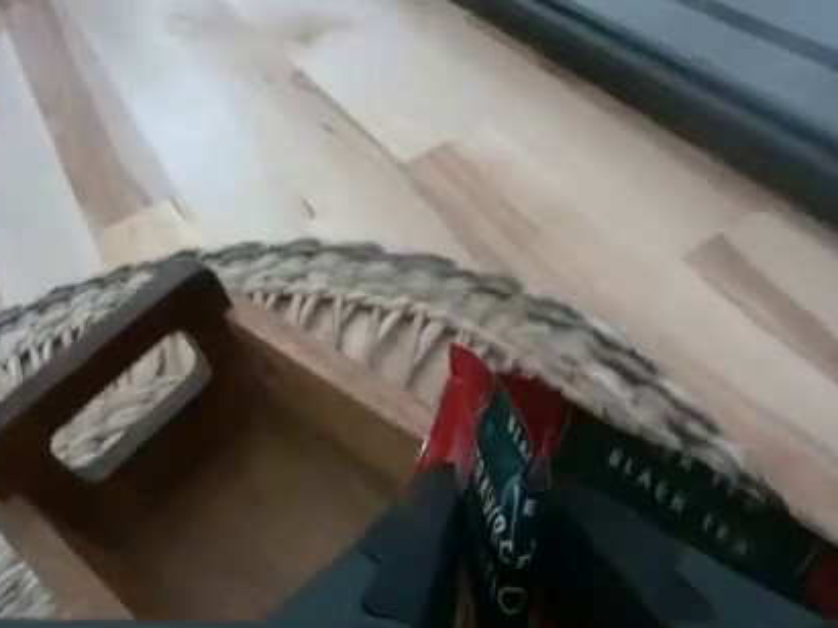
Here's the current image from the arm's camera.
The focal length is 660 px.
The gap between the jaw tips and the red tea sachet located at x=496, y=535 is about 1.0 inches.
